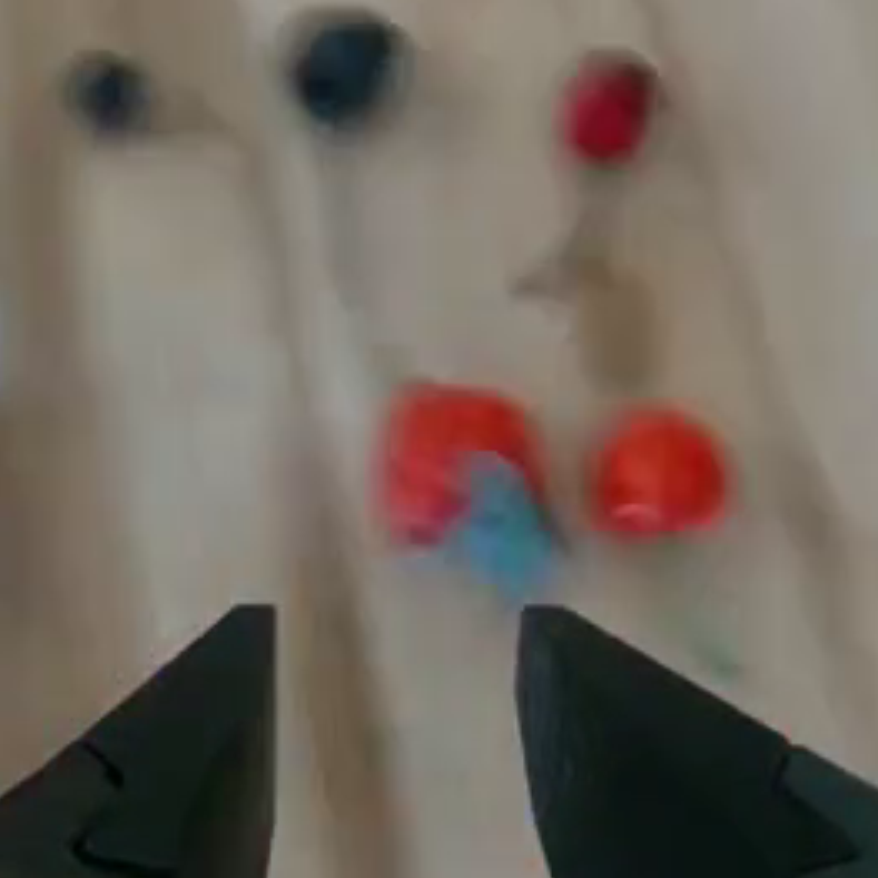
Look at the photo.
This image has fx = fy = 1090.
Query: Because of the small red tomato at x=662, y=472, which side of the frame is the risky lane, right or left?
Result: right
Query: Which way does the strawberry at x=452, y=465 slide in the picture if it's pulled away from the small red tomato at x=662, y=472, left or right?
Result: left
